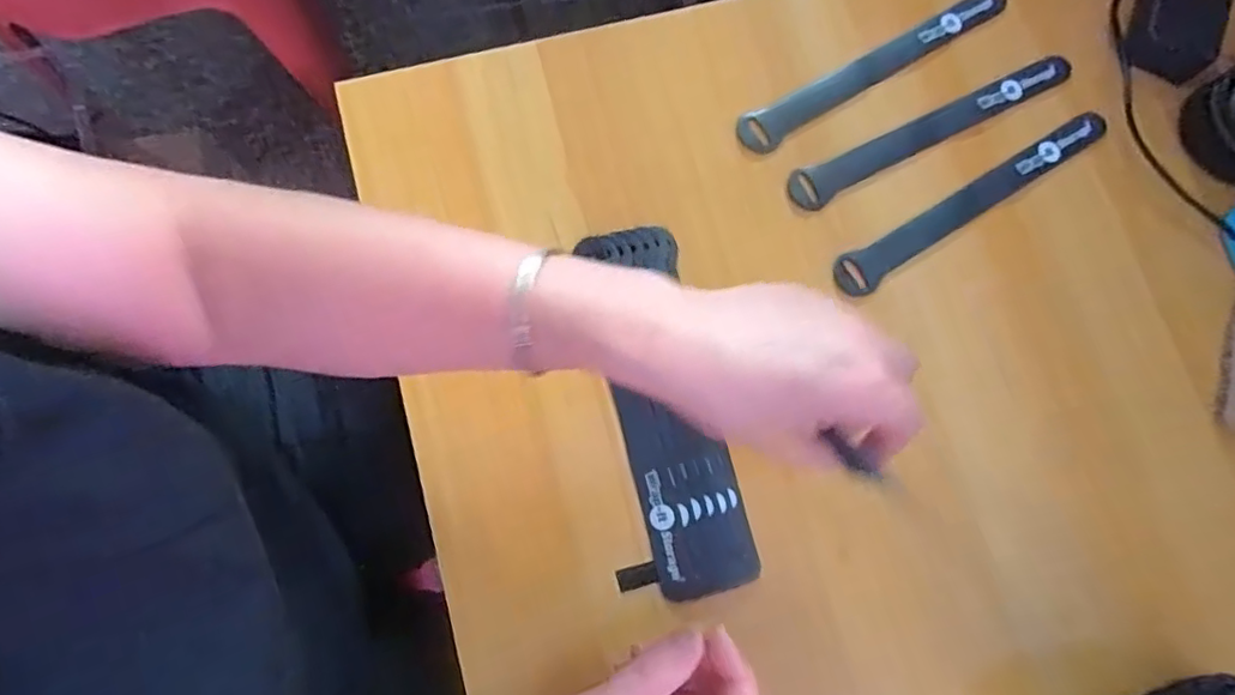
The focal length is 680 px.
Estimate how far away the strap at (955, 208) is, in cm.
40.3
